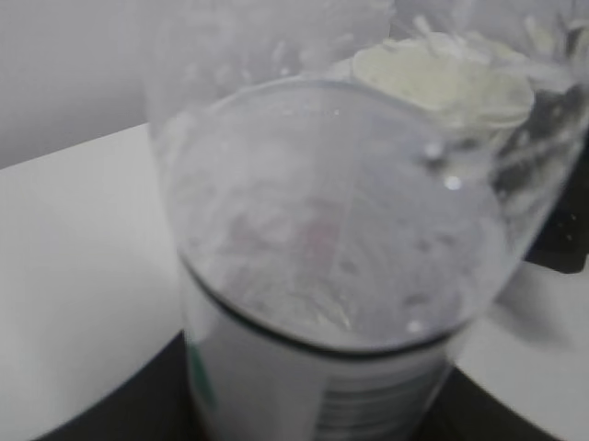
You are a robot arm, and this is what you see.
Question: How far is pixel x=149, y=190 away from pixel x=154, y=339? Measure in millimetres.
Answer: 124 millimetres

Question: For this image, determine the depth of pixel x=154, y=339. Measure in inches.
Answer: 8.3 inches

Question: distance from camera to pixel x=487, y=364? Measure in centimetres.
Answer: 22.9 centimetres

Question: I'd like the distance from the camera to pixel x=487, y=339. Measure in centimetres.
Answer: 24.3 centimetres

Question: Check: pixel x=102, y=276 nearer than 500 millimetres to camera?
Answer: yes

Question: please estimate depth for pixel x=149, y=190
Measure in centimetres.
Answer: 30.5 centimetres

